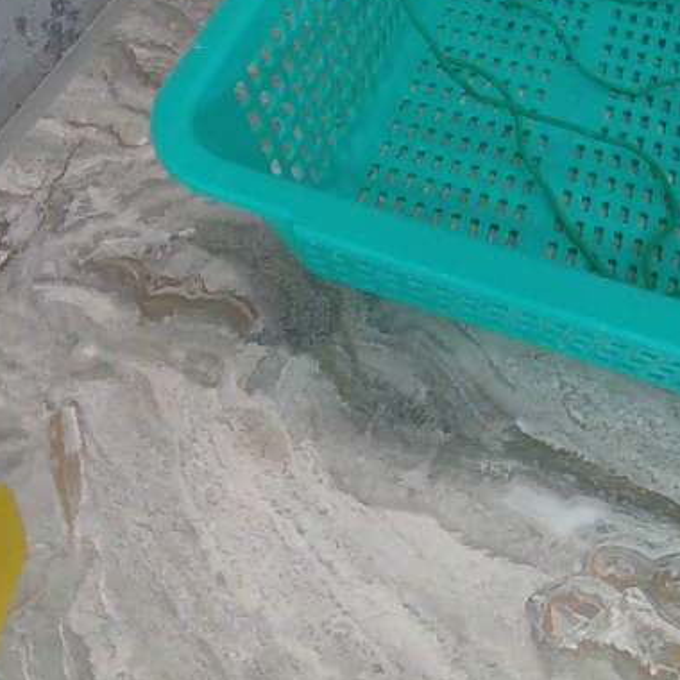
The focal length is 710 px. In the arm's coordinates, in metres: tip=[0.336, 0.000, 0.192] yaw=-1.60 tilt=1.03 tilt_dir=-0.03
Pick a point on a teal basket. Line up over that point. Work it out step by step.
Teal basket: at (308, 111)
Going straight down, the gripper lands at: (365, 647)
Offset right in the picture ≈ -0.026 m
Offset up in the picture ≈ 0.199 m
Picture right, in the arm's axes = (cos(yaw), sin(yaw)) = (cos(-1.60), sin(-1.60)) = (-0.029, -1.000)
Picture up, in the arm's axes = (-sin(yaw), cos(yaw)) = (1.000, -0.029)
Move = offset right × picture right + offset up × picture up = -0.026 × (-0.029, -1.000) + 0.199 × (1.000, -0.029) = (0.200, 0.020) m
Goal = tip + move = (0.336, 0.000) + (0.200, 0.020) = (0.536, 0.020) m
Length of the move = √(0.200² + 0.020²) = 0.201 m
Lined up before moving (within 0.02 m)? 0.201 ≥ 0.02, so no
